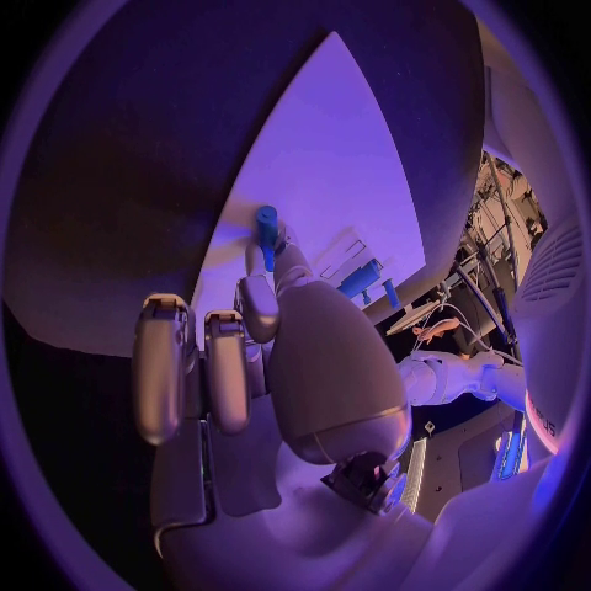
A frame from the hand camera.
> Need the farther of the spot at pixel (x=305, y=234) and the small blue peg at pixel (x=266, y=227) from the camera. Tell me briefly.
The farther one is the spot at pixel (x=305, y=234).
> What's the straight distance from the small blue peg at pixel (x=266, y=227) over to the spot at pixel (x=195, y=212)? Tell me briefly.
Around 2.1 inches, point to point.
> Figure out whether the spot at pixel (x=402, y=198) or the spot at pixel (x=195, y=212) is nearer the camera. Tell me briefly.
The spot at pixel (x=195, y=212), it seems.
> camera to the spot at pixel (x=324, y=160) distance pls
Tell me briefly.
Maybe 3.8 inches.
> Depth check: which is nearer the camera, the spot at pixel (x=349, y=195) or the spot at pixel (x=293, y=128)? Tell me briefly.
the spot at pixel (x=293, y=128)
